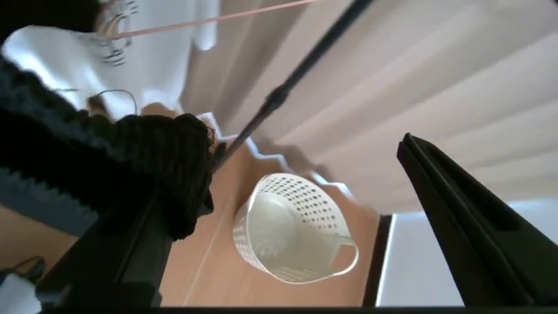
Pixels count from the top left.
how far away is the spot at (x=38, y=44) from the spot at (x=377, y=44)
(in mm) A rough figure will do.
Answer:
703mm.
Estimate how far the spot at (x=330, y=130) lies from the spot at (x=214, y=110) in the physical scene. (in mm) A rough figure will do.
Answer:
527mm.
Work out how far the spot at (x=85, y=92) is from the spot at (x=258, y=172). (in mm) A rough figure will do.
Answer:
815mm.
Which has the lower depth value, the spot at (x=258, y=172) or the spot at (x=38, y=44)?
Answer:
The spot at (x=38, y=44).
Which is the more faraway one, the spot at (x=330, y=130) or the spot at (x=132, y=88)?
Answer:
The spot at (x=330, y=130).
